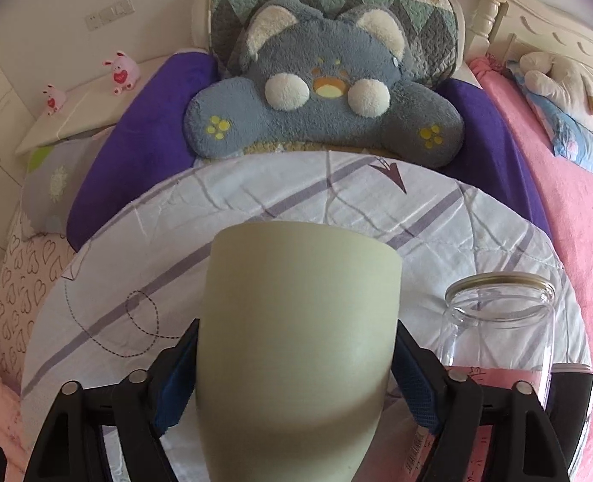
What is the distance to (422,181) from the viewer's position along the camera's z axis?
0.175m

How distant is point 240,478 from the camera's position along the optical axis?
61 millimetres

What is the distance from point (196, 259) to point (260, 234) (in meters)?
0.087

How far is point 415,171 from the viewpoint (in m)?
0.181

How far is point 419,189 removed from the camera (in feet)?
0.560

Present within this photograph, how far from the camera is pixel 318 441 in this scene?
6.3 centimetres

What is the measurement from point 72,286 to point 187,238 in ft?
0.349

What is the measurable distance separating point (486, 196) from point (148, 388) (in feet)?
0.811

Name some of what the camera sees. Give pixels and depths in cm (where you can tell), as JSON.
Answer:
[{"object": "pink label", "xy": [481, 449]}, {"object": "pale green cup", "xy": [296, 346], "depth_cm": 6.8}, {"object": "round striped table", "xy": [164, 227], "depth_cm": 15.8}, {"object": "grey plush cat", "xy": [322, 104], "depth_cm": 52.0}]

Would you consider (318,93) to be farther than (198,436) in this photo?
Yes

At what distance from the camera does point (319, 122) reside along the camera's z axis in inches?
21.61

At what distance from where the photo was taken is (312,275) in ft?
0.237

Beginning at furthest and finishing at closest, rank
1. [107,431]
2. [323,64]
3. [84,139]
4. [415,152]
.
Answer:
[84,139] > [415,152] > [323,64] > [107,431]

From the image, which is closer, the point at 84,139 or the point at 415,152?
the point at 415,152

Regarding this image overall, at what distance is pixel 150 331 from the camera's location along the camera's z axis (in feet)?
0.428

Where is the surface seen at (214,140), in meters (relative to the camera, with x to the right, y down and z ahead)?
(-0.181, -0.225, 0.537)

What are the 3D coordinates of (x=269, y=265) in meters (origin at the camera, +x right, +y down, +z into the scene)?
(-0.008, 0.007, 0.074)
